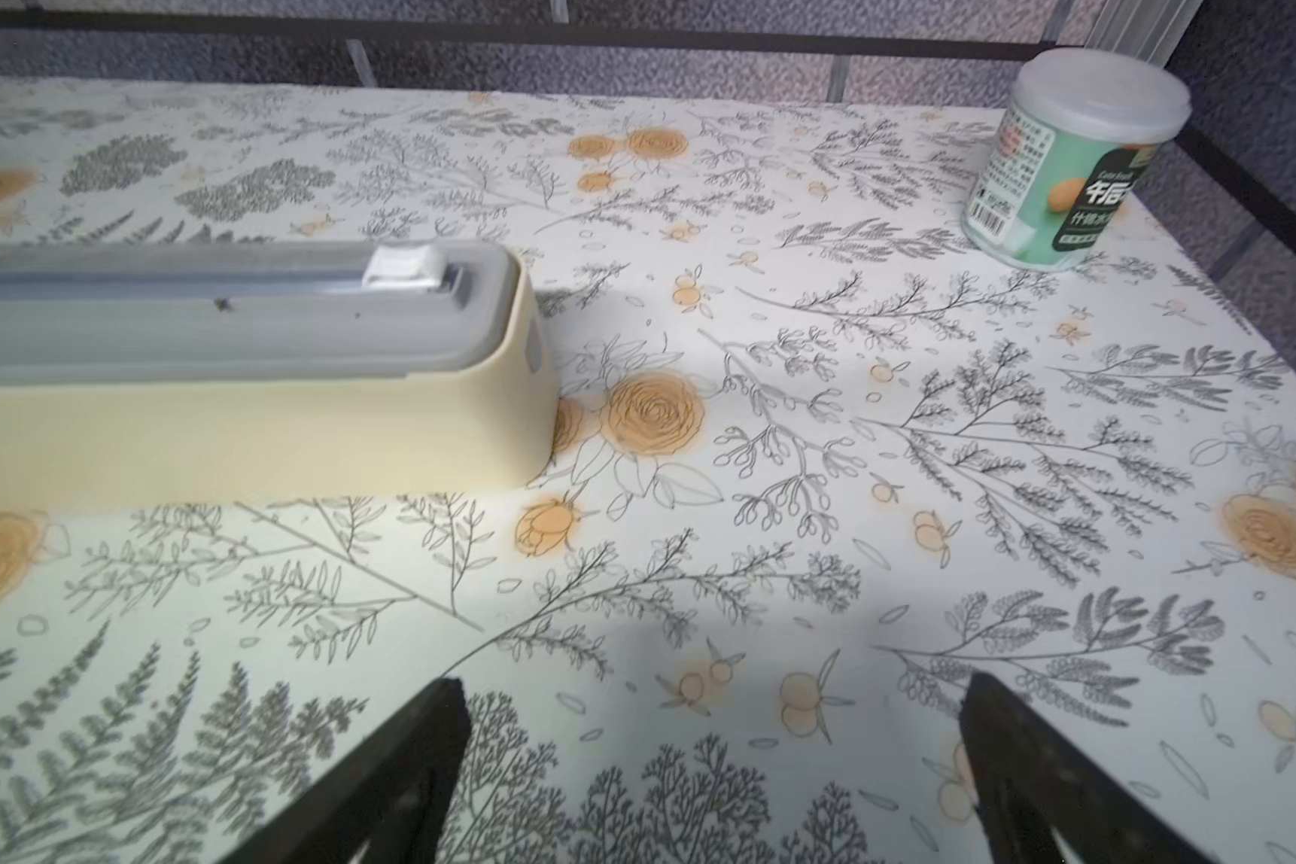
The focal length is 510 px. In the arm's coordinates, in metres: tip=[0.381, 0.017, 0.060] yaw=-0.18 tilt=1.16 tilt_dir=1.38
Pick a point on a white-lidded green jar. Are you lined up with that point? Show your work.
White-lidded green jar: pixel (1070, 157)
Where the gripper would land, going straight down: (703, 753)
Offset right in the picture ~ 0.159 m
Offset up in the picture ~ 0.205 m
Picture right, in the arm's axes = (cos(yaw), sin(yaw)) = (cos(-0.18), sin(-0.18)) = (0.984, -0.179)
Picture up, in the arm's axes = (-sin(yaw), cos(yaw)) = (0.179, 0.984)
Move = offset right * picture right + offset up * picture up = 0.159 * (0.984, -0.179) + 0.205 * (0.179, 0.984) = (0.193, 0.173) m
Goal = tip + move = (0.381, 0.017) + (0.193, 0.173) = (0.574, 0.190) m
Distance to move = sqrt(0.193**2 + 0.173**2) = 0.259 m
Lined up (within 0.02 m)? 0.259 >= 0.02, so no
